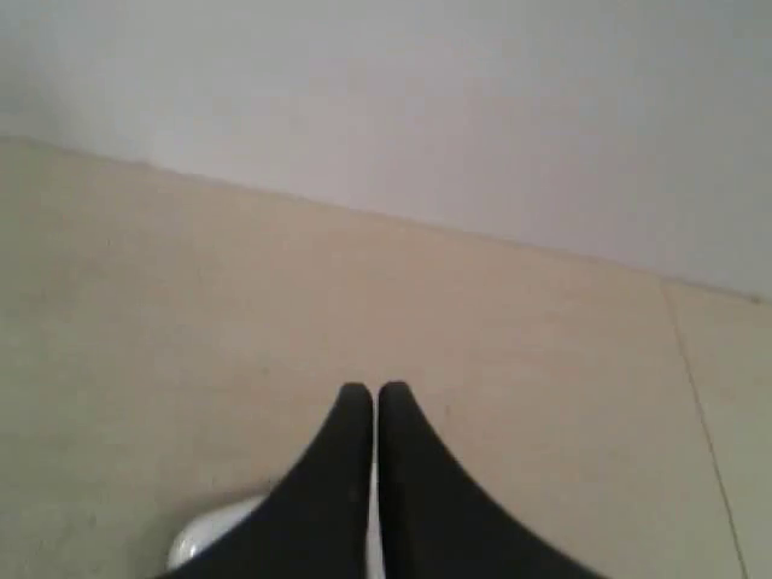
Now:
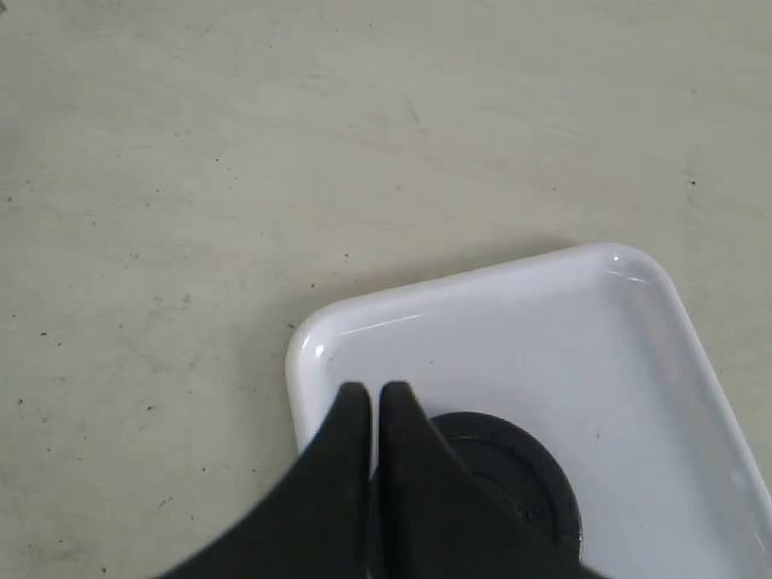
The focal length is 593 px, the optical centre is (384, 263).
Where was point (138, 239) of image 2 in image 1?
[52, 507]
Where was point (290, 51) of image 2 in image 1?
[176, 355]
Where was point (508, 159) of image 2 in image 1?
hidden
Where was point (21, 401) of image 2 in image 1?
out of view
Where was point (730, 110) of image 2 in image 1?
[465, 387]
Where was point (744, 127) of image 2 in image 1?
[474, 399]
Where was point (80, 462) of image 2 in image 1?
out of view
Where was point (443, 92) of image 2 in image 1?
[283, 381]
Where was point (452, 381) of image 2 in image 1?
out of view
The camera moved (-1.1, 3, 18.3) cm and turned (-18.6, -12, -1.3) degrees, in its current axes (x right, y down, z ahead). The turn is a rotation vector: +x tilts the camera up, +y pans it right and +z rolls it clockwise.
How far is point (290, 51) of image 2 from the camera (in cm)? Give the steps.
Same point in image 1: (176, 355)
Lens distortion: small
Without the rotation = (176, 355) rotated by (18.6, 12, 1.3) degrees = (308, 157)
Disparity in y = 157 − 51 = 106 px
Pixels from centre = 157 − 263 = -106 px
Depth = (focal length × move down − pixels from centre × move ahead) / disparity = (593 × 3 − (-106) × 18.3) / 106 = (1779 − (-1939.8)) / 106 = 3718.8 / 106 = 35.1 cm
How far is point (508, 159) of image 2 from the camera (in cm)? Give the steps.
Same point in image 1: hidden, so can't triangulate
Depth ≈ 33.1 cm
